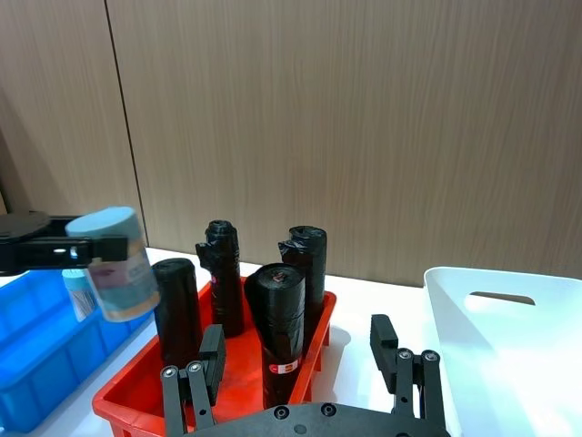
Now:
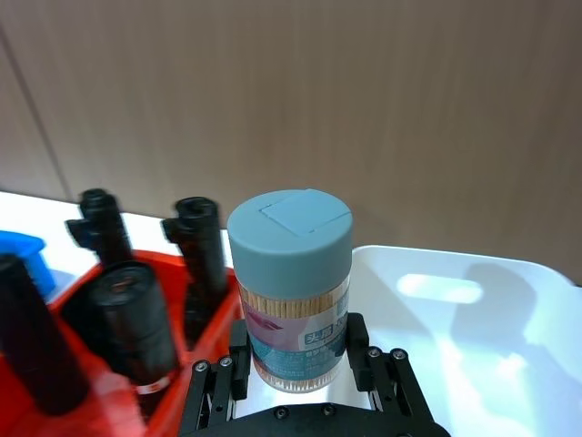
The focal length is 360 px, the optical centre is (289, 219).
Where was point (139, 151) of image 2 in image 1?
[221, 201]
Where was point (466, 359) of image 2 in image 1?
[527, 368]
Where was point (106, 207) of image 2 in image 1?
[229, 233]
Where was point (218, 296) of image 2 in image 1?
[317, 308]
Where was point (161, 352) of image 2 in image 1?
[299, 336]
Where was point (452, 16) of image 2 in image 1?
[489, 98]
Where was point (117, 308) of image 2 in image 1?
[279, 292]
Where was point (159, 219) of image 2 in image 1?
hidden
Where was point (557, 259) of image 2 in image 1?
out of view
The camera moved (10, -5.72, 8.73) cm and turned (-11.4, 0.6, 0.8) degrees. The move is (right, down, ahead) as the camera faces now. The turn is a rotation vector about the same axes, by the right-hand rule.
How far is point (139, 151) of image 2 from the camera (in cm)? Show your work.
Same point in image 1: (221, 201)
Lens distortion: small
With the camera's turn undone = (221, 201) rotated by (11.4, -0.6, -0.8) degrees = (214, 128)
Parallax in x = 214 - 139 = 75 px
Pixels from centre = 214 - 289 = -75 px
Depth = (focal length × move right - pixels from centre × move ahead) / parallax = (360 × 10 - (-75) × 8.73) / 75 = (3600 - (-654.75)) / 75 = 4254.75 / 75 = 56.7 cm
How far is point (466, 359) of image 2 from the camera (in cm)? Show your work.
Same point in image 1: (527, 368)
Lens distortion: small
With the camera's turn undone = (527, 368) rotated by (11.4, -0.6, -0.8) degrees = (510, 286)
Parallax in y = 286 - 359 = -73 px
Pixels from centre = 286 - 219 = 67 px
Depth = (focal length × move down - pixels from centre × move ahead) / parallax = (360 × (-5.72) - 67 × 8.73) / (-73) = (-2059.2 - 584.91) / (-73) = -2644.11 / (-73) = 36.2 cm
